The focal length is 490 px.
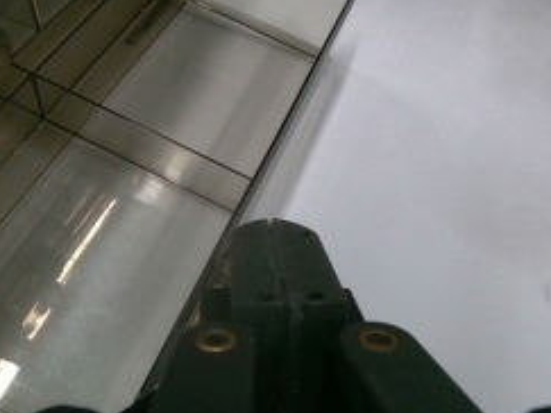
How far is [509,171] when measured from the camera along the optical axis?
172mm

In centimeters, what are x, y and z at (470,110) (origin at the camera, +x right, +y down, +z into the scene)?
(6.8, -3.4, 18.4)

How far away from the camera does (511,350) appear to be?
13.6 cm

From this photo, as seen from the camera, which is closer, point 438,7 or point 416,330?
point 416,330

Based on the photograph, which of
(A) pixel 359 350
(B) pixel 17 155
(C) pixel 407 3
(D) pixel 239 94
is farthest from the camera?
(C) pixel 407 3

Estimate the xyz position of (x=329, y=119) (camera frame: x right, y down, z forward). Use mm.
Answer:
(17, -28, 166)

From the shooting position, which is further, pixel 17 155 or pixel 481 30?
pixel 481 30

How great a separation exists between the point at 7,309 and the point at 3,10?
2.61 inches

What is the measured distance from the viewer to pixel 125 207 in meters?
0.13

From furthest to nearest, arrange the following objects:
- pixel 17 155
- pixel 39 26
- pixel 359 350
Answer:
pixel 17 155 > pixel 39 26 > pixel 359 350

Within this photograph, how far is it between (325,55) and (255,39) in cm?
2.6

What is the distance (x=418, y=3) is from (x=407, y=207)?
0.337 ft

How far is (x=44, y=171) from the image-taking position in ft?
0.43

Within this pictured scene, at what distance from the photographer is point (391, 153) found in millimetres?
164

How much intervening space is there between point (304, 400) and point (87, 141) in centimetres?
10.3

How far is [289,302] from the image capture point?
2.56 inches

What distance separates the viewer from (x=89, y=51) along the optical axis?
157 mm

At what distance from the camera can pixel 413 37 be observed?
198mm

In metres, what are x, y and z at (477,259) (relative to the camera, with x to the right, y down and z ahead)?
(0.058, 0.016, 0.150)

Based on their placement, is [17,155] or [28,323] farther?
[17,155]

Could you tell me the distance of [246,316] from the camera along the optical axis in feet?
0.21

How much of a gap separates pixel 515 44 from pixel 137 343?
0.19m

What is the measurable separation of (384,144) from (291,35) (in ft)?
0.18
